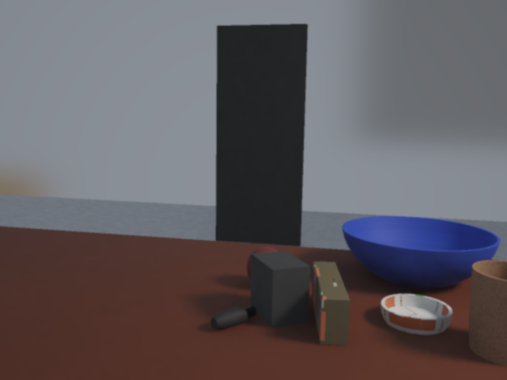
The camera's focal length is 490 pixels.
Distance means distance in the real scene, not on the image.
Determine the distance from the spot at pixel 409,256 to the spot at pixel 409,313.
0.060m
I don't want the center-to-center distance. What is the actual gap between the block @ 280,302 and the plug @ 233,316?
0.006m
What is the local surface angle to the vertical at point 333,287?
90 degrees
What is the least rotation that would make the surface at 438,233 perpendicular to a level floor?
25 degrees
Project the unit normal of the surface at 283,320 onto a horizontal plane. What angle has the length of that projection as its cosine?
0 degrees
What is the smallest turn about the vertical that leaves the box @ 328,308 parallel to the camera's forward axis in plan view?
3 degrees
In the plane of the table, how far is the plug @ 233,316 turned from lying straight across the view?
41 degrees
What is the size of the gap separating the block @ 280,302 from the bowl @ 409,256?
0.092m
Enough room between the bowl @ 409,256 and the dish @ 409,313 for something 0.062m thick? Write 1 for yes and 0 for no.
0
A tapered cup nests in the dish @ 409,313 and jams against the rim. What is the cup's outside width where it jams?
0.055m
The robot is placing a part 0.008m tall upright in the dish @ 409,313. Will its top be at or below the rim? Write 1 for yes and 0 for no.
1
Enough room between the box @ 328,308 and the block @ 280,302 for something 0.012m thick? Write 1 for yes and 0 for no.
0
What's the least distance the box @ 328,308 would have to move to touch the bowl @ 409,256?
0.047m
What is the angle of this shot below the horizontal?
9 degrees
